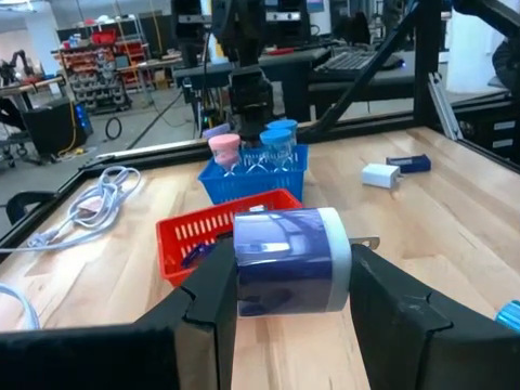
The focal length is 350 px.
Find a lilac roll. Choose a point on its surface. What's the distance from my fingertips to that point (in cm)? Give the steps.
Where the fingertips would meet: pixel (303, 259), depth: about 11.0 cm
Lilac roll: pixel (293, 250), depth: about 9.8 cm
Ahead = object depth - fingertip depth = 9.8 - 11.0 = -1.2 cm
Right of the fingertips: about -0.4 cm
Down from the fingertips: about -0.4 cm
Distance = sqrt(ahead^2 + right^2 + down^2) = sqrt((-1.2)^2 + (-0.4)^2 + (-0.4)^2) = 1.3 cm
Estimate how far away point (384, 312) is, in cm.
7.7
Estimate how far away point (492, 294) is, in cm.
29.9
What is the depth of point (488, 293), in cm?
30.1
